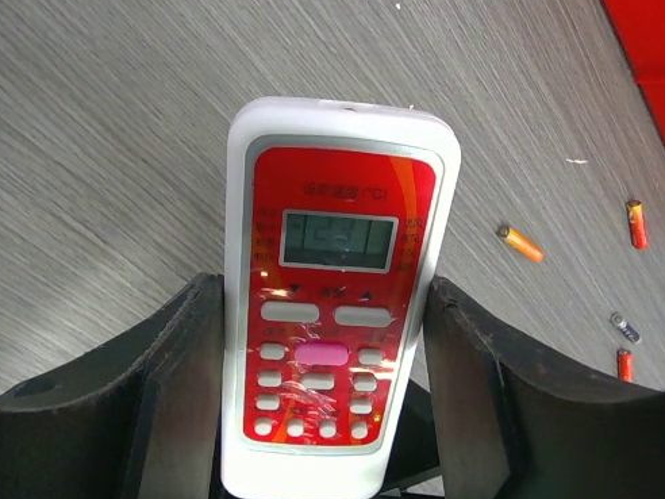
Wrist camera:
<question>How much farther from the camera is pixel (561,336) than pixel (418,260)? In cm, please.</question>
<answer>approx. 29.2 centimetres</answer>
<question>Need to know if pixel (307,130) is further from the camera than pixel (339,72).</question>
<answer>no</answer>
<question>Does pixel (539,429) lie beyond 10 centimetres of the camera?</question>
<answer>no</answer>
<question>Tell me the distance from the camera to pixel (154,406). In cm, please.</question>
<answer>approx. 8.1 centimetres</answer>
<question>How far from the camera would you say pixel (114,112) is? In cm, please.</question>
<answer>approx. 23.0 centimetres</answer>
<question>Work out how far pixel (307,130) is from pixel (539,429). In cm, please.</question>
<answer>approx. 7.5 centimetres</answer>
<question>Can you measure pixel (339,72) to pixel (418,260)? In cm, please.</question>
<answer>approx. 17.4 centimetres</answer>
